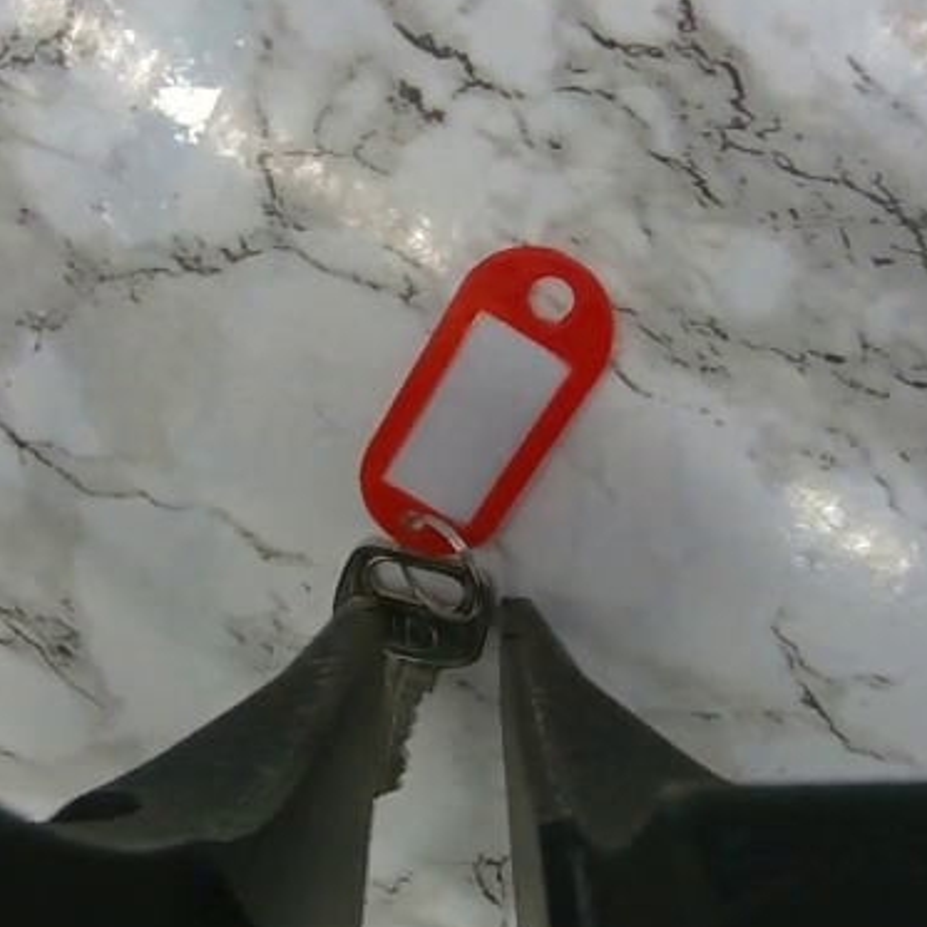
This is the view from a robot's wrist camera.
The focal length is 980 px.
Quick check: fingertips to the red-tagged key located at (x=513, y=356), along the approach axis, how far, in mm? Answer in a sentence.
It's 19 mm.
How far does the small metal key located at (x=431, y=634) lie from the point of view of this shot, in mm? Tell me briefly.
Estimated at 152 mm.
With respect to the gripper, is the red-tagged key located at (x=513, y=356) located on the left or on the right? Tell me briefly.
My answer: right.
